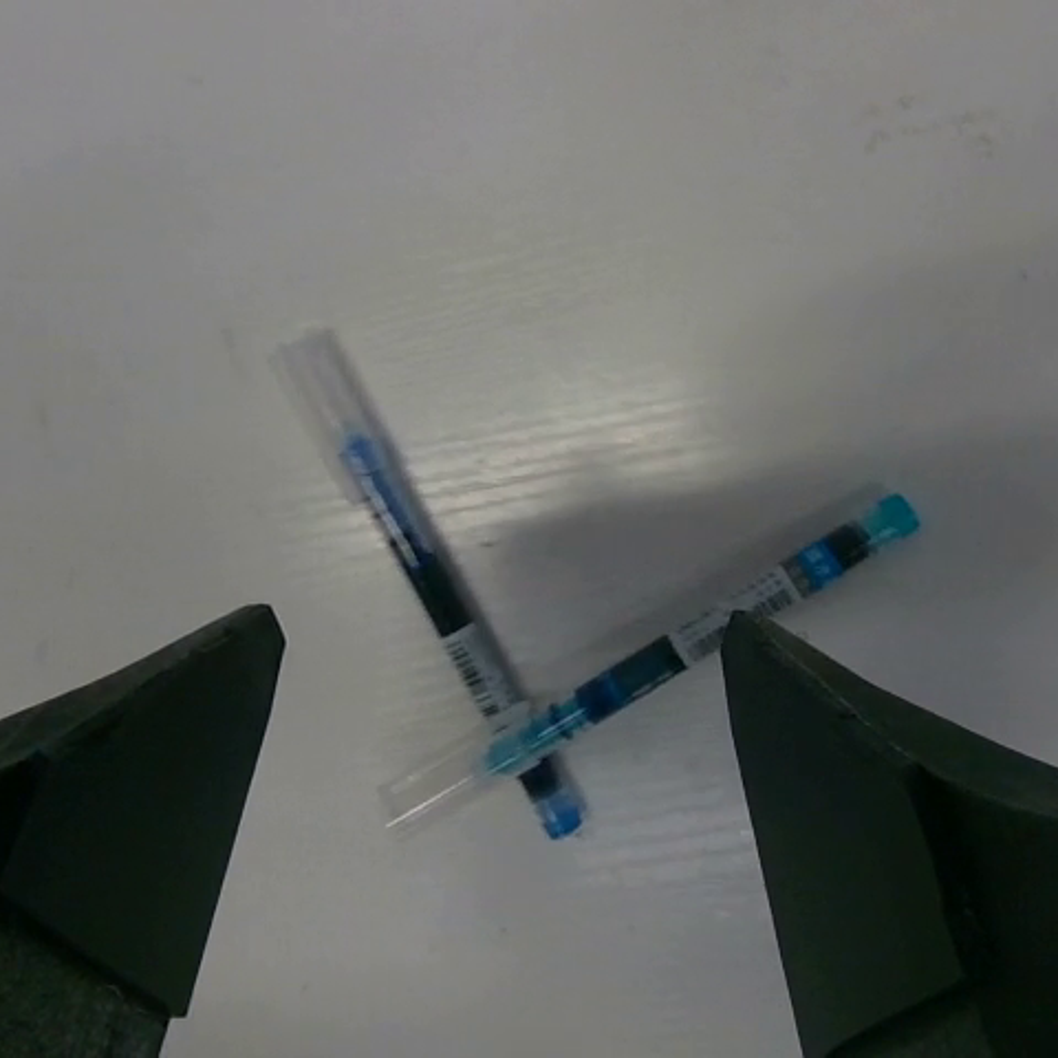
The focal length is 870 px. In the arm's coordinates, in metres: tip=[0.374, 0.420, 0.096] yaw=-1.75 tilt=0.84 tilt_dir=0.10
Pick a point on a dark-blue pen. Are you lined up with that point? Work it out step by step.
Dark-blue pen: at (413, 541)
Where the gripper would land if it went straight down: (587, 583)
Error right in the image ~ -0.041 m
Error up in the image ~ 0.010 m
Image right, in the arm's axes = (cos(yaw), sin(yaw)) = (cos(-1.75), sin(-1.75)) = (-0.178, -0.984)
Image up, in the arm's axes = (-sin(yaw), cos(yaw)) = (0.984, -0.178)
Move = error right * image right + error up * image up = -0.041 * (-0.178, -0.984) + 0.010 * (0.984, -0.178) = (0.017, 0.039) m
New position = tip + move = (0.374, 0.420) + (0.017, 0.039) = (0.391, 0.459) m
Distance to move = sqrt(0.017**2 + 0.039**2) = 0.043 m
Lined up (within 0.02 m)? 0.043 >= 0.02, so no
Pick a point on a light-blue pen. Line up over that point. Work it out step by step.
Light-blue pen: at (635, 673)
Where the gripper would land if it went straight down: (587, 583)
Error right in the image ~ 0.015 m
Error up in the image ~ -0.019 m
Image right, in the arm's axes = (cos(yaw), sin(yaw)) = (cos(-1.75), sin(-1.75)) = (-0.178, -0.984)
Image up, in the arm's axes = (-sin(yaw), cos(yaw)) = (0.984, -0.178)
Move = error right * image right + error up * image up = 0.015 * (-0.178, -0.984) + (-0.019) * (0.984, -0.178) = (-0.021, -0.011) m
New position = tip + move = (0.374, 0.420) + (-0.021, -0.011) = (0.353, 0.409) m
Distance to move = sqrt((-0.021)**2 + (-0.011)**2) = 0.024 m
Lined up before moving (within 0.02 m)? 0.024 >= 0.02, so no
